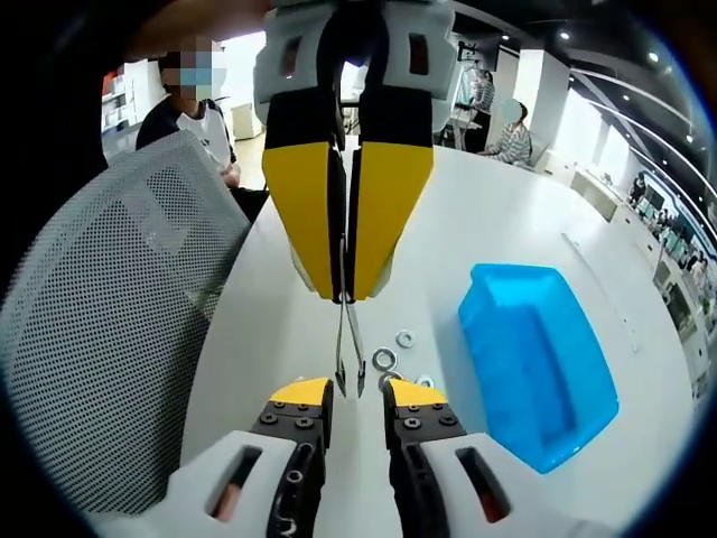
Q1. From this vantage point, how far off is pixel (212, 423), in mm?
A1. 118mm

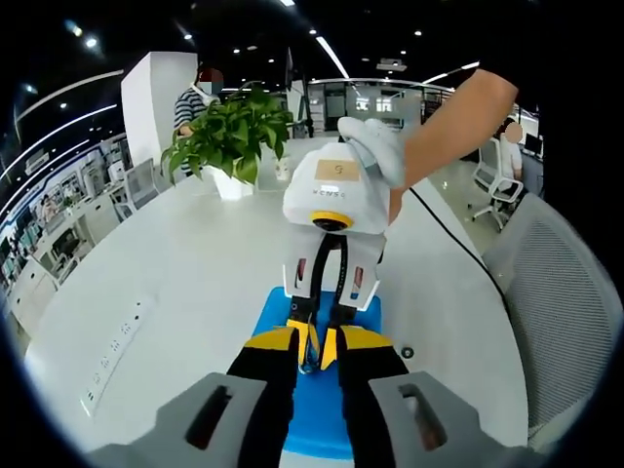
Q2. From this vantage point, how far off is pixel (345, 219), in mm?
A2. 121mm

